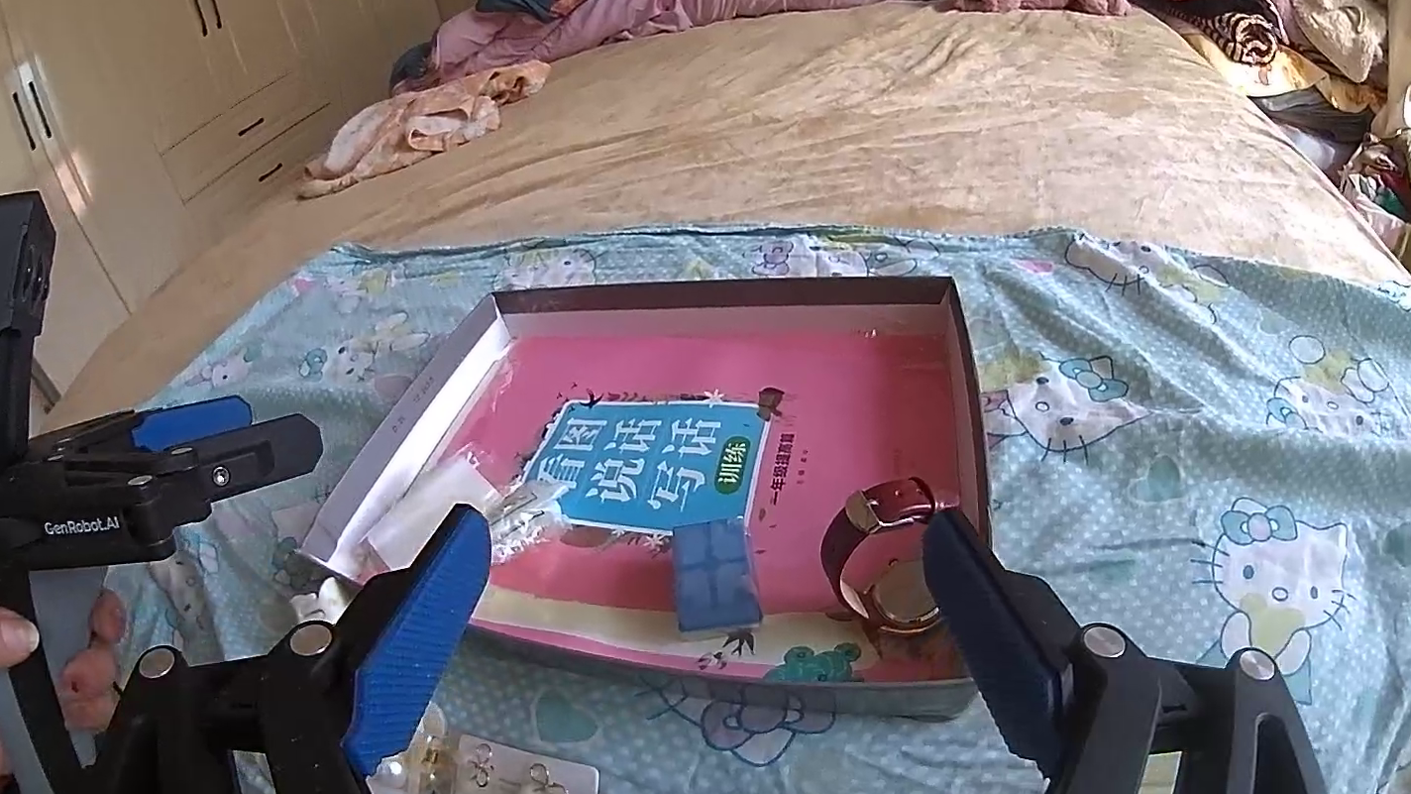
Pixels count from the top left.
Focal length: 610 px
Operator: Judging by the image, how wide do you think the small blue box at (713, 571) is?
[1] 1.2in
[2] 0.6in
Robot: [1]
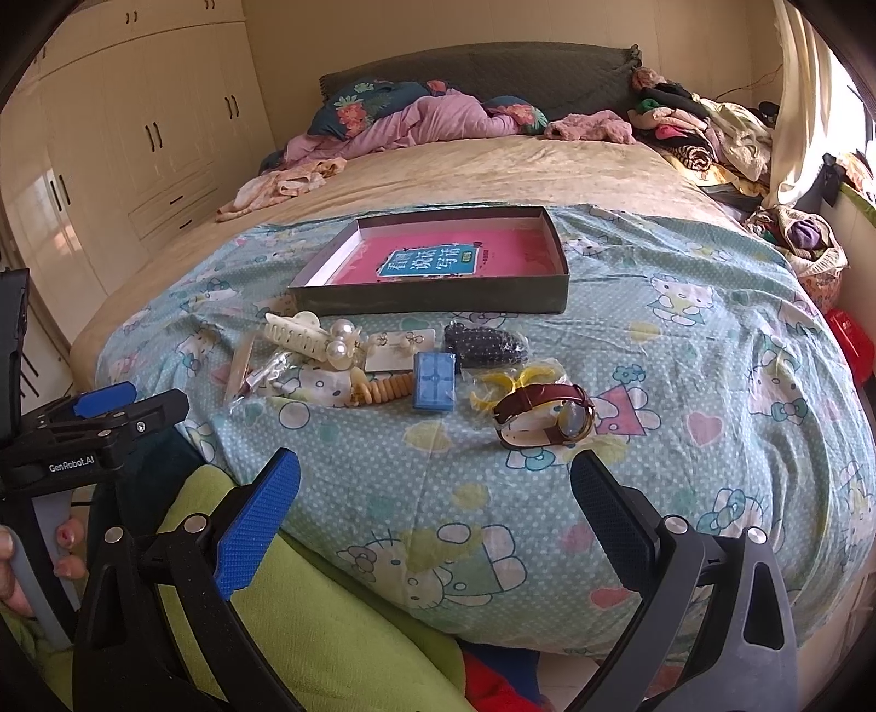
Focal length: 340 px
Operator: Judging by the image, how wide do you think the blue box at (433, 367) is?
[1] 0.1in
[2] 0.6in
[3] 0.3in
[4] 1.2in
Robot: [4]
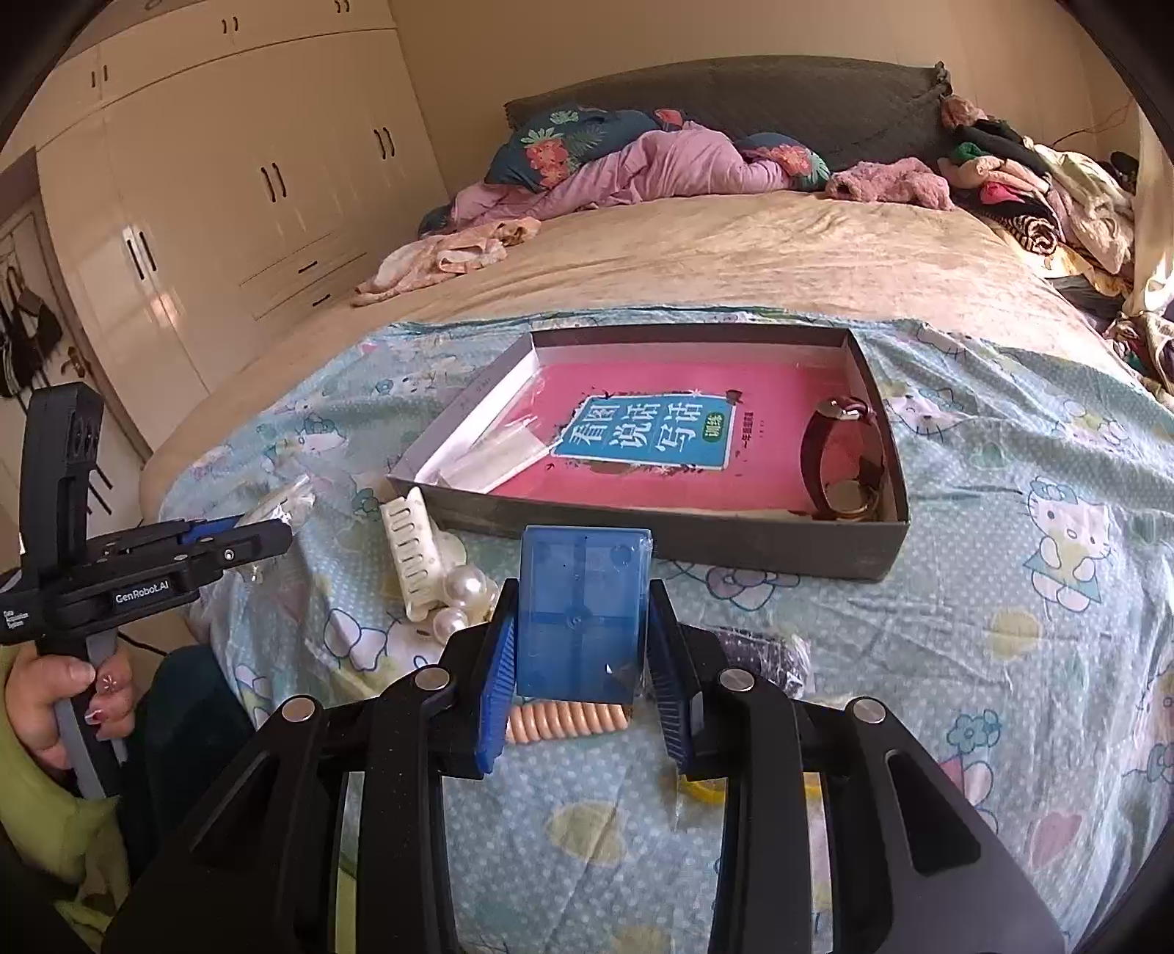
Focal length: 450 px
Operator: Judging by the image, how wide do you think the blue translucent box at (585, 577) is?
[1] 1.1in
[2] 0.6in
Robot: [1]
